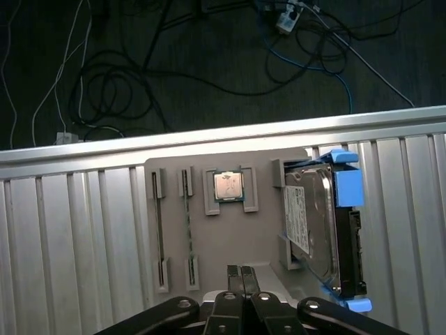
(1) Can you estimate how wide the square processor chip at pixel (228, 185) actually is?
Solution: 0.033 meters
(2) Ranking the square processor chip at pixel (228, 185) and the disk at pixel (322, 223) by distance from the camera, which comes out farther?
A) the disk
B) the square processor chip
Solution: B) the square processor chip
